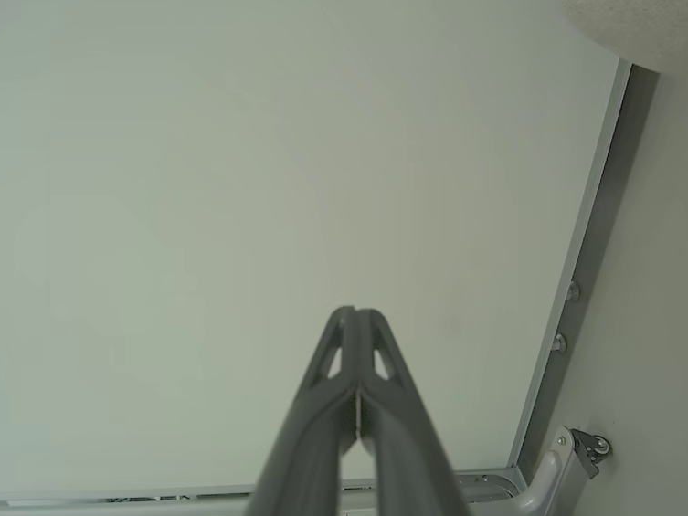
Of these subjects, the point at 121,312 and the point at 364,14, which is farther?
the point at 121,312

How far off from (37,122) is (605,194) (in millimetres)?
843

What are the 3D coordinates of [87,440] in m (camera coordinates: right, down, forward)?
(-0.448, 0.320, 0.754)

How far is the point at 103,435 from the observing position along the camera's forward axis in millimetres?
755

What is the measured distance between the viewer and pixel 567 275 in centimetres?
73.7

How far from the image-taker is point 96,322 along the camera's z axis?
2.205 ft

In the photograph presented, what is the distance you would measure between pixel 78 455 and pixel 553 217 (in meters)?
0.898

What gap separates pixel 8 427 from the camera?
2.375 feet

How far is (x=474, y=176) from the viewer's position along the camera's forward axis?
0.657 meters

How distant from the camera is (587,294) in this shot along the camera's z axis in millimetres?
788

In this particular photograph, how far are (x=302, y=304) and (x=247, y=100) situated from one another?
31.3 centimetres

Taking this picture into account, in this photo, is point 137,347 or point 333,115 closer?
point 333,115

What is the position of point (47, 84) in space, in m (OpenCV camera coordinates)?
(-0.356, -0.209, 0.540)

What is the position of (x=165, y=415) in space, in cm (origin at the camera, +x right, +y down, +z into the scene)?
(-30.9, 27.5, 75.8)

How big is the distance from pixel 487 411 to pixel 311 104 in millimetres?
642

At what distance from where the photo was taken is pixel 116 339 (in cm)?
68.9

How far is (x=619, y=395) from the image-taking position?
69.9 cm

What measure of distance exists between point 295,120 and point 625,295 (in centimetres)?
56.6

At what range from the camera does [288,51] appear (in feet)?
1.878

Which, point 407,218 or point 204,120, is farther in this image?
point 407,218

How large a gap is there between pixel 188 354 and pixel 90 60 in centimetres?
43.7
